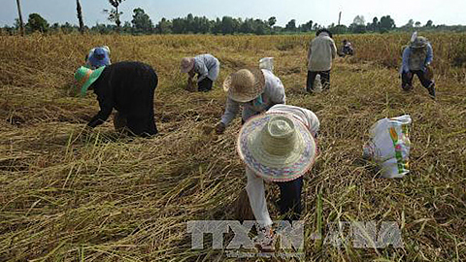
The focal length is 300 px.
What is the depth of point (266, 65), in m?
3.545
